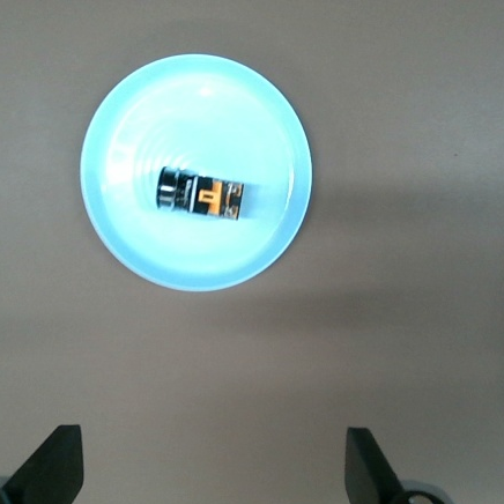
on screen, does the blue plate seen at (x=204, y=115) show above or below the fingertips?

Above

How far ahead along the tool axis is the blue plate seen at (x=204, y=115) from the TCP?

21.5 cm

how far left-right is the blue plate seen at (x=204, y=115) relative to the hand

Left by 2.1 cm

